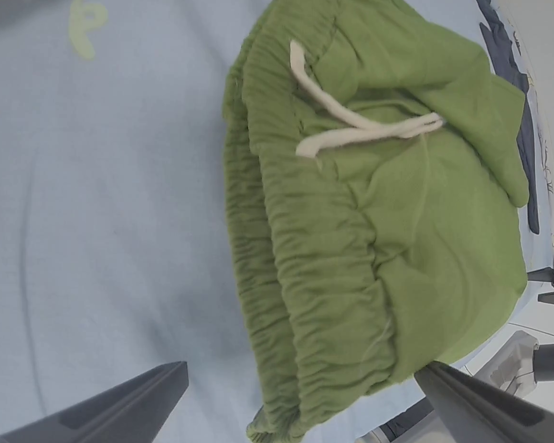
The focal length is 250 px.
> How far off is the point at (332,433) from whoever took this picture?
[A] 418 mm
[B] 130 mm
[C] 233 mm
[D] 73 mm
B
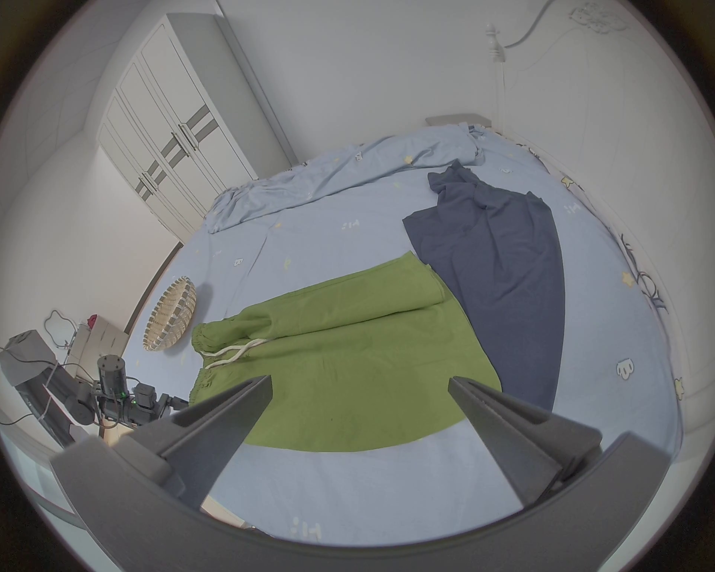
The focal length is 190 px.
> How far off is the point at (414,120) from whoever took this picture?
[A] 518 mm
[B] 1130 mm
B
